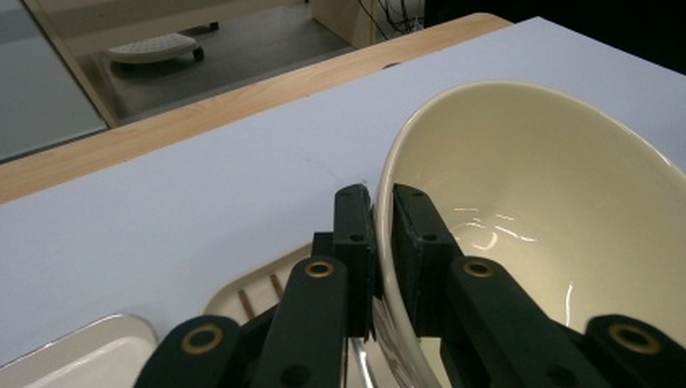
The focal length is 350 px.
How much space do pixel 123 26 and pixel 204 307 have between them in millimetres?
1291

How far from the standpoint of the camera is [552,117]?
0.12 meters

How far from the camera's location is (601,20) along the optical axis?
2.888 ft

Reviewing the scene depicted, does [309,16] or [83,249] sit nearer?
[83,249]

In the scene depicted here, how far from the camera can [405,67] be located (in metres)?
0.44

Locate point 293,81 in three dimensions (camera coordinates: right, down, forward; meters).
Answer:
(-0.067, -0.149, 0.465)

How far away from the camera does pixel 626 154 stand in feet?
0.37

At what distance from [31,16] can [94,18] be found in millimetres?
152

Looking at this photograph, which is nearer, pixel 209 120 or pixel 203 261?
pixel 203 261

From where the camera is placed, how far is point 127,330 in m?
0.22

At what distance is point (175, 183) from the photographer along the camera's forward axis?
0.32 m

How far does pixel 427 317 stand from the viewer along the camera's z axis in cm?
7.4

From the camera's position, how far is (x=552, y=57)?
45.0 cm

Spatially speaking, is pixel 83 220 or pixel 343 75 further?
pixel 343 75

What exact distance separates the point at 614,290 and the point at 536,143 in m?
0.06

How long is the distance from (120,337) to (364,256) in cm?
21.9

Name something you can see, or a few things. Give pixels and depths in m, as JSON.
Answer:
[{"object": "glossy cream ceramic bowl", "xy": [550, 227], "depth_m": 0.138}]

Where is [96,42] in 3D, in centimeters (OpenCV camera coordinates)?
(-80.3, -49.2, 112.9)
